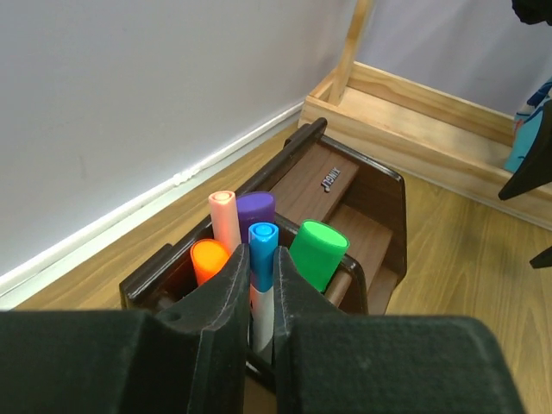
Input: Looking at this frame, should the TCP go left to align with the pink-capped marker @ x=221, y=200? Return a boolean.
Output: true
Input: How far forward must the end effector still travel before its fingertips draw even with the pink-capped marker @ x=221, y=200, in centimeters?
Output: 2.1 centimeters along the approach axis.
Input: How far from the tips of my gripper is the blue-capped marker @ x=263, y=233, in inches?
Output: Estimated at 0.6 inches.
